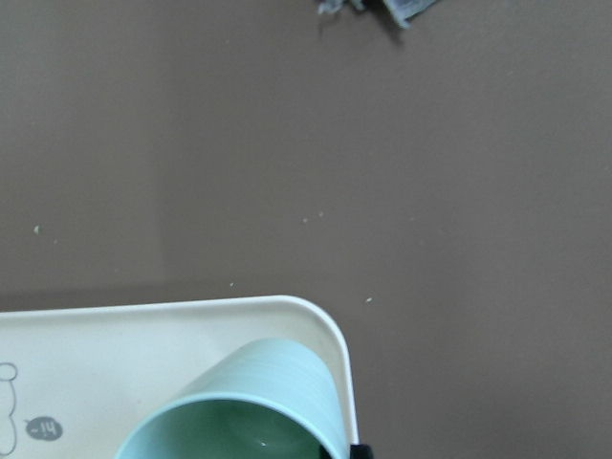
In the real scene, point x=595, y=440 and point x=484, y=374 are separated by 6 centimetres, point to point.
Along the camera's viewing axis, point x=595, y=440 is 21 centimetres out.
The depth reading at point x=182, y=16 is 24 centimetres.
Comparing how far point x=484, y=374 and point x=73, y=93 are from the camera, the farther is point x=73, y=93.
